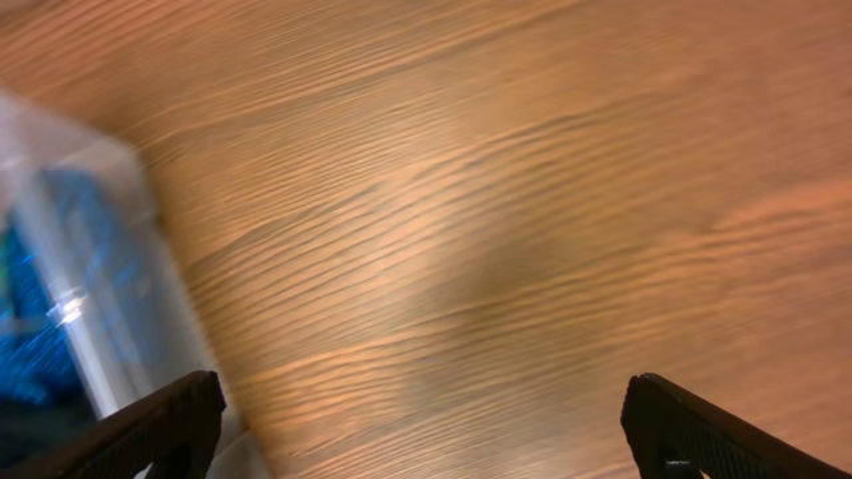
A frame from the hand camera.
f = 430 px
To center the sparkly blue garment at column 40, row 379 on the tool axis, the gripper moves 281 mm left and 154 mm down.
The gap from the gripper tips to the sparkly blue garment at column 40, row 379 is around 362 mm.
